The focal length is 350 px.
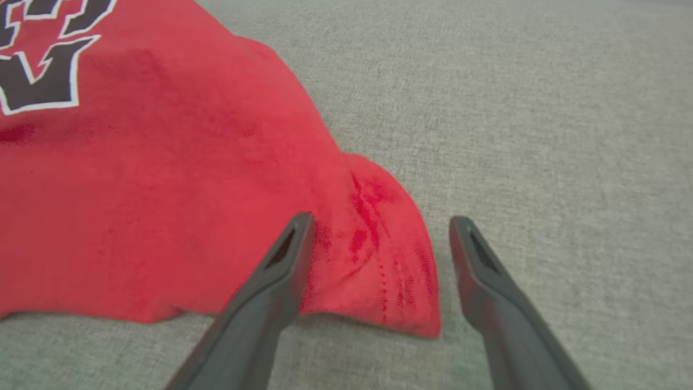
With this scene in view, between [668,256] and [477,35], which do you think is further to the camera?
[477,35]

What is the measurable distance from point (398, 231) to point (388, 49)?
132mm

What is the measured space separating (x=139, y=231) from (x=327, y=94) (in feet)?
0.340

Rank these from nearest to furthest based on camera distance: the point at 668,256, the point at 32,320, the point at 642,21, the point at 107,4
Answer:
the point at 668,256, the point at 32,320, the point at 107,4, the point at 642,21

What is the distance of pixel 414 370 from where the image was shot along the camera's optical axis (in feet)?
0.314

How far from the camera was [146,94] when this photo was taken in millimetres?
150

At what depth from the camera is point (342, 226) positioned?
0.115 meters

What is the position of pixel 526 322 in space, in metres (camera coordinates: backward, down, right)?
(-0.065, 0.026, 0.037)

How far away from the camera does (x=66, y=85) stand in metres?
0.155

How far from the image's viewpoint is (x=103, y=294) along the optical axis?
127 millimetres

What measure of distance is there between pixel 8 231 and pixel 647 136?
0.266m

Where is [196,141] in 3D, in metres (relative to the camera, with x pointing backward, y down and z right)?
(-0.145, -0.022, -0.060)

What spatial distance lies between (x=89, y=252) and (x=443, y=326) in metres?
0.131

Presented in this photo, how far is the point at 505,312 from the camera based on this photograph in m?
0.069

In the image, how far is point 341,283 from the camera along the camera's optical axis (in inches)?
4.19

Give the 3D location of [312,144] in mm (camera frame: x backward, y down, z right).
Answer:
(-130, -19, -12)

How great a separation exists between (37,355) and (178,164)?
0.260 feet

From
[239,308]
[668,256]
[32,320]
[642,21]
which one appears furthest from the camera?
[642,21]

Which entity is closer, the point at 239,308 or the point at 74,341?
the point at 239,308

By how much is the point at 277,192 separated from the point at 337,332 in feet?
0.178

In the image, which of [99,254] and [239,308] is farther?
[99,254]

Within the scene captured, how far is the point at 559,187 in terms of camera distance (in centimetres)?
12.4

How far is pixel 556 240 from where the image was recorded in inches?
4.37
